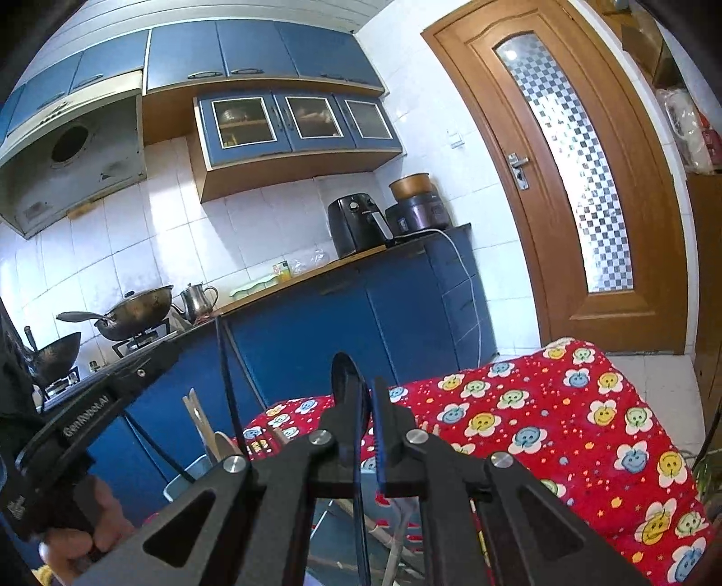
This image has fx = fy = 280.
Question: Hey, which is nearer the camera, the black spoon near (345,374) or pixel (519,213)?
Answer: black spoon near (345,374)

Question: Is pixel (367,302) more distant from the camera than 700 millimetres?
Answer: Yep

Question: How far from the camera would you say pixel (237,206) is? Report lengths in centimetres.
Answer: 115.7

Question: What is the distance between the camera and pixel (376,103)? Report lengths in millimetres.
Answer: 1314

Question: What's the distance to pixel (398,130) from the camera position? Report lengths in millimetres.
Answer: 1376

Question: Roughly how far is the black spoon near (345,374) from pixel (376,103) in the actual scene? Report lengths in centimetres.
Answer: 175.5

